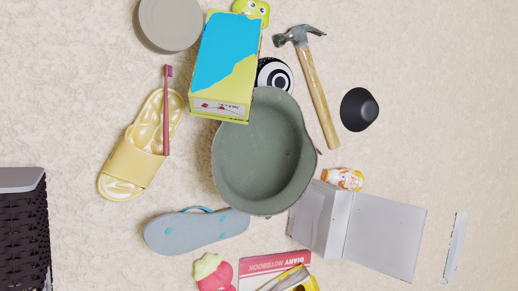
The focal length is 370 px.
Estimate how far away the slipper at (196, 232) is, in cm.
85.0
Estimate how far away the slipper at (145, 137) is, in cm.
75.5
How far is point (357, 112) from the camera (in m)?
0.972
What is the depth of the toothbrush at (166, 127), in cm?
74.7
